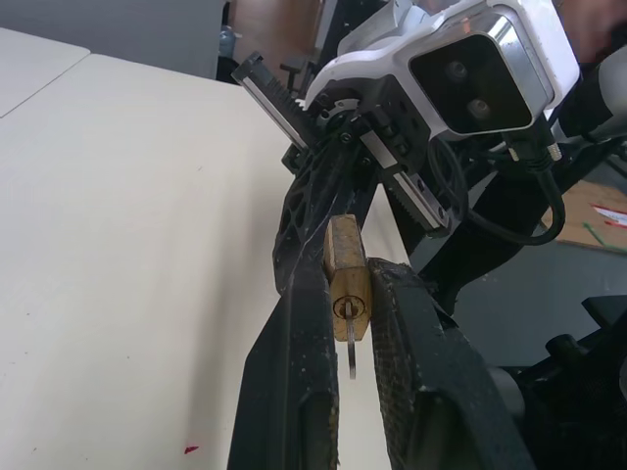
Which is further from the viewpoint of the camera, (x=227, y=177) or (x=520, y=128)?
(x=227, y=177)

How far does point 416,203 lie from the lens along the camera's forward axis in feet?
0.568

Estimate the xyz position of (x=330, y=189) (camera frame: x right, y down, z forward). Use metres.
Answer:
(0.006, -0.019, 0.147)

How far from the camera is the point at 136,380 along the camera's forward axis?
206 mm

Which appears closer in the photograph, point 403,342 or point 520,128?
point 403,342

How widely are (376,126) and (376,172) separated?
22mm

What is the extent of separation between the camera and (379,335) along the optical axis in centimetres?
8.4

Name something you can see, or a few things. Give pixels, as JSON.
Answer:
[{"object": "key", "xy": [352, 346]}]

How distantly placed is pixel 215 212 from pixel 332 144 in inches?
7.75

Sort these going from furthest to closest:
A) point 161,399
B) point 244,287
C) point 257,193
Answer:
point 257,193
point 244,287
point 161,399

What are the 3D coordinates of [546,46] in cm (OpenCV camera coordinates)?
(7.4, -6.1, 12.1)

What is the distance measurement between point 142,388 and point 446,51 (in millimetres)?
213

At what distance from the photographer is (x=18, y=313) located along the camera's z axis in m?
0.217

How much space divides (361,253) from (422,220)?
9.2 cm

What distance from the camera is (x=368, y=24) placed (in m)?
0.217

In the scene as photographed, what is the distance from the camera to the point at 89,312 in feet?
0.751

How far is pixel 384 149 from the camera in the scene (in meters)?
0.157

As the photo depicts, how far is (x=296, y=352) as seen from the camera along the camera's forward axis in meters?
0.063
